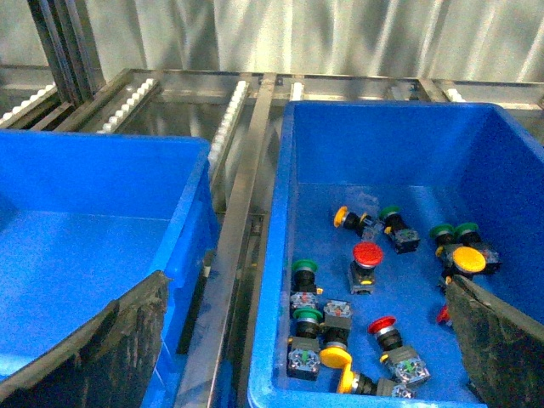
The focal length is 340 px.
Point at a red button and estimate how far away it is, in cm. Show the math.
Location: (367, 253)
Edges: (353, 255), (382, 255)
Span in the image = 382 − 353 = 29 px
Actual span ≈ 4.1 cm
Distance from the camera = focal length × actual span / span in the image = 340 × 4.1 / 29 = 48.1 cm
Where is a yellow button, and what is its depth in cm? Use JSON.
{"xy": [467, 259], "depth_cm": 46.7}
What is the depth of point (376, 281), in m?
0.505
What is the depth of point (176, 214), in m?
0.380
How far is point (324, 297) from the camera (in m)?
0.483
